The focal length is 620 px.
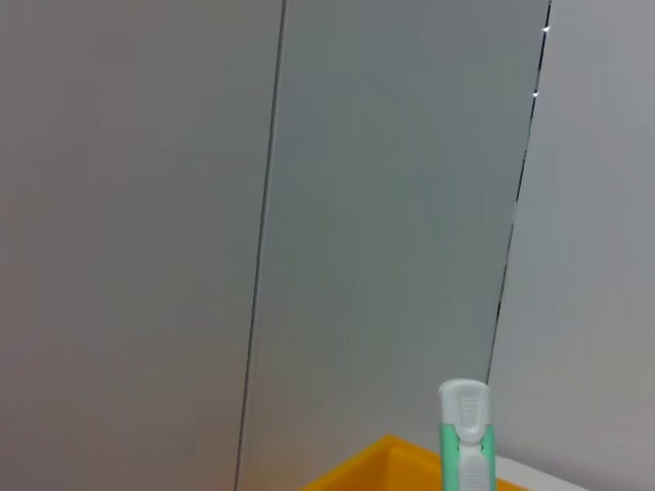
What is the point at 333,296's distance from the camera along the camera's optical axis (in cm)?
43.9

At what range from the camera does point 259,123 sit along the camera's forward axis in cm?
34.8

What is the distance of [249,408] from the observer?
15.33 inches

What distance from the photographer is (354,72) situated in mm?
408

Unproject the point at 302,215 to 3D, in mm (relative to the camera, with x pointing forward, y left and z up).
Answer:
(394, 12, 21)

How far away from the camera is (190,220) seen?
1.057 ft

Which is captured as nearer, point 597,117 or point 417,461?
point 417,461

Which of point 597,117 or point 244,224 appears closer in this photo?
point 244,224

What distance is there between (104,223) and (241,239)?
88 millimetres

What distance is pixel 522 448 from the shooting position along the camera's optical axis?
70.9 centimetres

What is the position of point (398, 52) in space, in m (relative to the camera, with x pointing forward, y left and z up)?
(0.445, -0.055, 0.139)

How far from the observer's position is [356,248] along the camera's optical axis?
45.1 cm

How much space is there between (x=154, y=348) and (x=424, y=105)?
0.941ft

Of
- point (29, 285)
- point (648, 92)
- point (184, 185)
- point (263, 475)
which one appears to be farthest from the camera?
point (648, 92)

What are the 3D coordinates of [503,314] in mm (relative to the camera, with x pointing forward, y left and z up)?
(708, -206, -75)

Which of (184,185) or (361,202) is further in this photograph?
(361,202)

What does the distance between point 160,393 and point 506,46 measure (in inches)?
17.65

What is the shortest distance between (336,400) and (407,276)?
121 millimetres

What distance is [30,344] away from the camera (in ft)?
0.876

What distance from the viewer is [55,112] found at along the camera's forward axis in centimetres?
25.6

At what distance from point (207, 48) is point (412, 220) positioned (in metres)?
0.252

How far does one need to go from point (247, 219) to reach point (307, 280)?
0.249 feet

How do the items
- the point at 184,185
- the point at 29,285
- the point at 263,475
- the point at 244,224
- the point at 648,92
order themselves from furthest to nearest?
1. the point at 648,92
2. the point at 263,475
3. the point at 244,224
4. the point at 184,185
5. the point at 29,285
